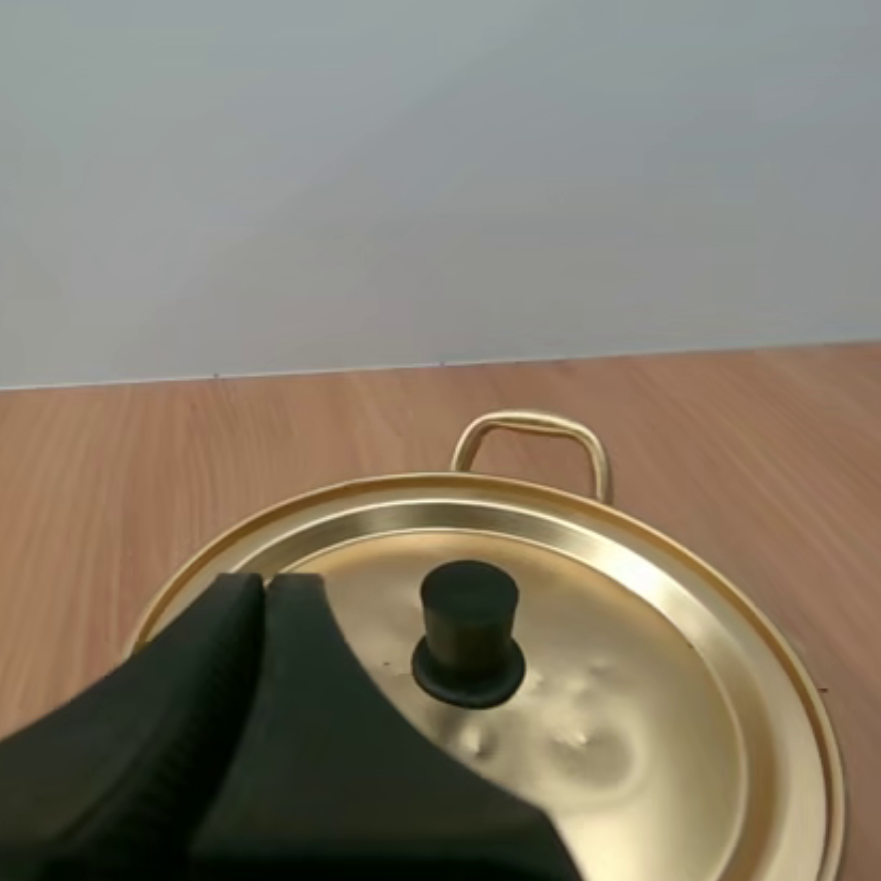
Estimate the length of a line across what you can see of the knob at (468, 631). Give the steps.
Actual span ≈ 3.3 cm
Edge pixels: (468, 561), (468, 708)
Span in pixels = 708 − 561 = 147 px
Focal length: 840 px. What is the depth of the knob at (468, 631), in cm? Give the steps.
Distance = focal length × actual span ÷ span in pixels = 840 × 3.3 ÷ 147 = 18.9 cm
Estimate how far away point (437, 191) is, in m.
0.463
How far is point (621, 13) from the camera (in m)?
0.429
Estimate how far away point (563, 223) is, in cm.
48.1
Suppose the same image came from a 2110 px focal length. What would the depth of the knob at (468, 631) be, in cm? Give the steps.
Distance = focal length × actual span ÷ span in pixels = 2110 × 3.3 ÷ 147 = 47.4 cm
